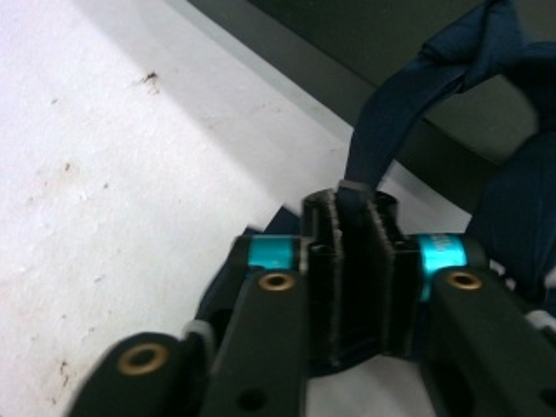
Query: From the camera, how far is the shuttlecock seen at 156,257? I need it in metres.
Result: can't see any shuttlecock
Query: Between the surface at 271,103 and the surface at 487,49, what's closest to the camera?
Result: the surface at 487,49
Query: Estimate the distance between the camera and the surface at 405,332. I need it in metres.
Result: roughly 0.077 m
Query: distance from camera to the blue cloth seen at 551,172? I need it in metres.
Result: roughly 0.072 m
